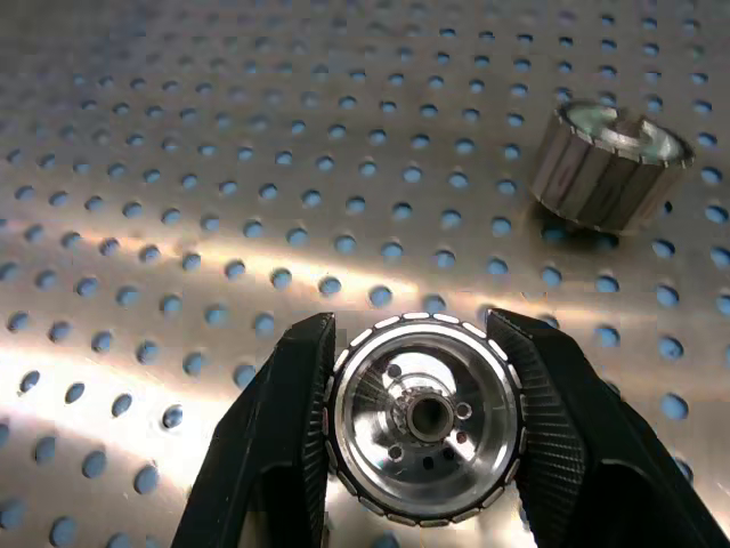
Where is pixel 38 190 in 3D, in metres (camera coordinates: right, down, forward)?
(-0.139, -0.037, 0.193)

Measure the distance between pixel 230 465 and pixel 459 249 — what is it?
0.394 feet

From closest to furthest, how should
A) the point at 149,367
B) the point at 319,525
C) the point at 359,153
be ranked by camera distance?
the point at 319,525 → the point at 149,367 → the point at 359,153

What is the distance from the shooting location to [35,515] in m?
0.129

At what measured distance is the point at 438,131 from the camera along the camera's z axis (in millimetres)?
191

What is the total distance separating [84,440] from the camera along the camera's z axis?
137 millimetres

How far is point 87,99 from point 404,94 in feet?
0.518

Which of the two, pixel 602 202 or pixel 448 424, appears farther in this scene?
pixel 602 202

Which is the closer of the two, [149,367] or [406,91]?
[149,367]

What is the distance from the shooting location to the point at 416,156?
0.606 ft

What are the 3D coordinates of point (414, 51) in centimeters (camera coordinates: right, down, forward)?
(2.7, -10.8, 21.8)

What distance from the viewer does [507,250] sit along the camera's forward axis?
161 millimetres

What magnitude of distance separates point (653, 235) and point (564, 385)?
11.9cm

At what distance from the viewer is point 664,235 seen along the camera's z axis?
6.26 inches

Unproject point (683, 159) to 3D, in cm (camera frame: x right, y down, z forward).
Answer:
(10.0, -3.5, 13.7)

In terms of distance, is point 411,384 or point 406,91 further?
point 406,91

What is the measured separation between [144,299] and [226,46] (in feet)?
0.488

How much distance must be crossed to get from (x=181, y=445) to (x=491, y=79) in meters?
0.194

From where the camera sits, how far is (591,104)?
0.165 m

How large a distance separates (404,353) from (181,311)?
0.100 meters

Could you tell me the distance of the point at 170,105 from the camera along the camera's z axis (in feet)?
0.705

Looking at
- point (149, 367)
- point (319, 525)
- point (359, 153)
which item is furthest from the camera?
point (359, 153)

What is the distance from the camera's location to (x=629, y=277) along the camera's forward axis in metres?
0.153
